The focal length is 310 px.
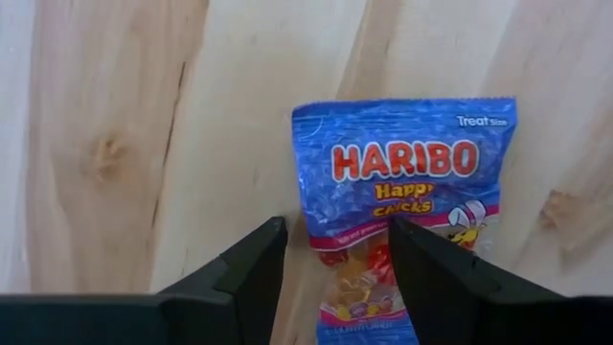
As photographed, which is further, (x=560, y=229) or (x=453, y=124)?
(x=560, y=229)

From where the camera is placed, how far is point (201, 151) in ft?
0.315

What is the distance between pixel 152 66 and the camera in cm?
8.8

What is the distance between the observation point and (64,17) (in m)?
0.082

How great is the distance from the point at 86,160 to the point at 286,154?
60 millimetres

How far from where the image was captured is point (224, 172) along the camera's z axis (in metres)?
0.099

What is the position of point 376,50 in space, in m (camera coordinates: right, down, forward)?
(0.021, -0.038, 0.094)

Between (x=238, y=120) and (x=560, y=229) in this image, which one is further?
(x=560, y=229)

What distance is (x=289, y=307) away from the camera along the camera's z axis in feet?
0.381

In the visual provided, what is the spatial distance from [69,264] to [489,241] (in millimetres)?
149

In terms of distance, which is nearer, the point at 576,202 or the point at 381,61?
the point at 381,61

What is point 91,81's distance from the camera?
0.087 metres

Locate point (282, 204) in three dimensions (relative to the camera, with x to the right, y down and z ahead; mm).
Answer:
(-9, 10, 104)

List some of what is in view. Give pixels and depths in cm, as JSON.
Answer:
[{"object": "blue packet", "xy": [402, 200], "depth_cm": 10.0}]

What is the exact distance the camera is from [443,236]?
0.108 m

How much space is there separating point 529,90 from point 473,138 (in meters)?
0.028

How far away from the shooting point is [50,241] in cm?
9.8

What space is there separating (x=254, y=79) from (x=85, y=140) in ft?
0.174
